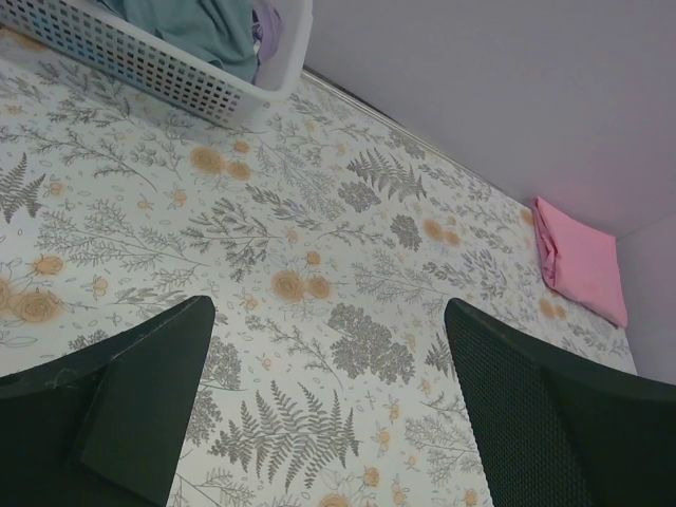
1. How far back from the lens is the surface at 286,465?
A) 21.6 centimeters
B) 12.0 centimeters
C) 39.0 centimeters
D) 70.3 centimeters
C
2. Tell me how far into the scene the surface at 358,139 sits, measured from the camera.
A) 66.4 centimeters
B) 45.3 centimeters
A
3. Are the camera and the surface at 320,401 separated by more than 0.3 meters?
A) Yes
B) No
A
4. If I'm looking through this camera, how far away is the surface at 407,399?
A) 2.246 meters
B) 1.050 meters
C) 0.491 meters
C
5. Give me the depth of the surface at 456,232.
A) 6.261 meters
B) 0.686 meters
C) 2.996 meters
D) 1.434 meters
B
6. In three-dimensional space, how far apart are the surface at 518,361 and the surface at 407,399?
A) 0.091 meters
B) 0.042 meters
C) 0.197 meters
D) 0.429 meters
D
